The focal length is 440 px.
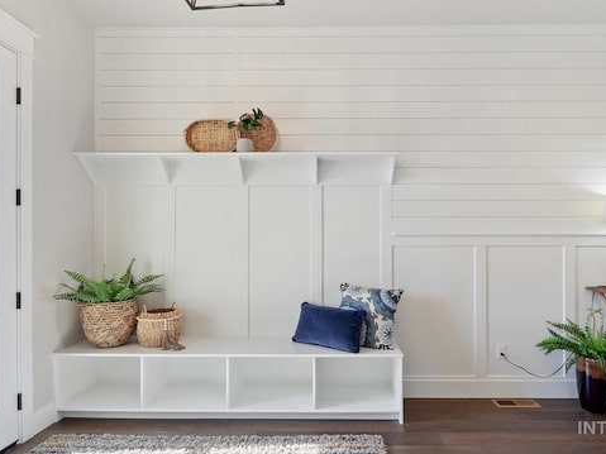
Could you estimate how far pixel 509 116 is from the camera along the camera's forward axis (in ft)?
10.3

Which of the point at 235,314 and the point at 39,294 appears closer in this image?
the point at 39,294

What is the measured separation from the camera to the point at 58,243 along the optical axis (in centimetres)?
287

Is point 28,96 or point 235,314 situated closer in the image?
point 28,96

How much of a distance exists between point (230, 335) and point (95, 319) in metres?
0.89

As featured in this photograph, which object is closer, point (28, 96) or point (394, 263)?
point (28, 96)

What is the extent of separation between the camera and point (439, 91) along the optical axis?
3.19 m

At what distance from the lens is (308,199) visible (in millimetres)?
3203

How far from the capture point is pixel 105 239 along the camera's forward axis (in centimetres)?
331

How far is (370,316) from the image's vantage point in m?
2.85

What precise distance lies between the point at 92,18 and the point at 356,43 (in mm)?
1893

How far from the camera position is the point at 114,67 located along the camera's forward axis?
335cm

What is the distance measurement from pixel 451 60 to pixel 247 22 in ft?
4.96

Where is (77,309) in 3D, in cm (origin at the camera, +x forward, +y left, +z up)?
(312, 154, -57)

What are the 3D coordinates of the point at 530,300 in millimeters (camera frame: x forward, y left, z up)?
(3104, -1665, -536)

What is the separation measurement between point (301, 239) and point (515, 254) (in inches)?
61.7

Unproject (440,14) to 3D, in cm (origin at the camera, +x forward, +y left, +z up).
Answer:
(303, -97, 149)

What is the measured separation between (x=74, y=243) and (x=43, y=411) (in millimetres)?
1048

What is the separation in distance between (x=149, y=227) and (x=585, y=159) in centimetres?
322

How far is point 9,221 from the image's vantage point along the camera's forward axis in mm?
2461

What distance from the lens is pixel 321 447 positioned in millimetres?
2373
